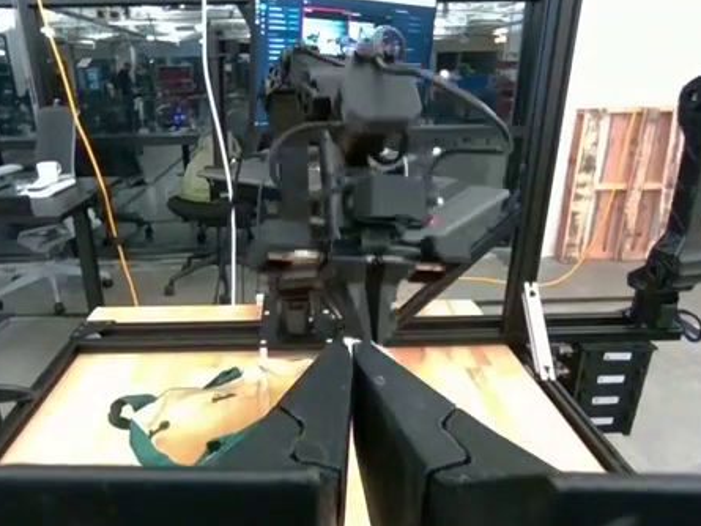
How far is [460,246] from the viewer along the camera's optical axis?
0.468 meters

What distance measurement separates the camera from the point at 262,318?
2.886ft

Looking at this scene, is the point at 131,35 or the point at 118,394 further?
the point at 131,35

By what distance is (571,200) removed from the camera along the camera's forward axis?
3.439 m

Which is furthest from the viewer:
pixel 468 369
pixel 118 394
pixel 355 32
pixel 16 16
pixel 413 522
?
pixel 16 16

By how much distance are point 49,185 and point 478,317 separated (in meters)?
2.081

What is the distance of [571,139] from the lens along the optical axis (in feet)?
10.900

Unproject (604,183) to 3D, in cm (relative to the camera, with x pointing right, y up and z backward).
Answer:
(160.4, 50.4, -342.4)

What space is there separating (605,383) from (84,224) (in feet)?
6.859

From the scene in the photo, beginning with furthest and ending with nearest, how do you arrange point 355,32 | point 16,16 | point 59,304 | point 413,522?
point 16,16 > point 59,304 > point 355,32 > point 413,522

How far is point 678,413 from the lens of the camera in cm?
210.1

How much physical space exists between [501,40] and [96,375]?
343.7 cm

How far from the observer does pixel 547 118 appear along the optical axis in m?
0.733

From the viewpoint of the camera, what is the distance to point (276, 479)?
0.111ft

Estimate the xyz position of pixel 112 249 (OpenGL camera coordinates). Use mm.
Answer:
(-1613, 91, -3309)

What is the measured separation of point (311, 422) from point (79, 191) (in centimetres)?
252.2

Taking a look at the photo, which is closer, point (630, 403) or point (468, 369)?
point (468, 369)

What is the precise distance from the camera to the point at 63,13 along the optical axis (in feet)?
10.261

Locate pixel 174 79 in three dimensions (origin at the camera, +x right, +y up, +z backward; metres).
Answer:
(-1.187, 1.232, -3.339)

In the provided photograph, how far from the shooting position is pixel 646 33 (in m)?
3.190

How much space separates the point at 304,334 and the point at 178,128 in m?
2.987

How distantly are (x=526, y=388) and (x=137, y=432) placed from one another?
542mm

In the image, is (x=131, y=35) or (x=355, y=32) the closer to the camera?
(x=355, y=32)
